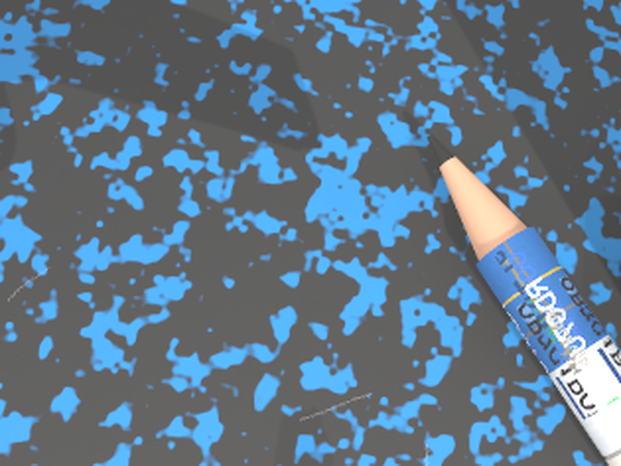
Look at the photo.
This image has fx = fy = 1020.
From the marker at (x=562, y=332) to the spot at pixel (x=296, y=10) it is 10.5 cm.
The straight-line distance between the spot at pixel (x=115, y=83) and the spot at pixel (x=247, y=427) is 8.8 cm.
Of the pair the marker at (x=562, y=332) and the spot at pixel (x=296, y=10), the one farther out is the spot at pixel (x=296, y=10).
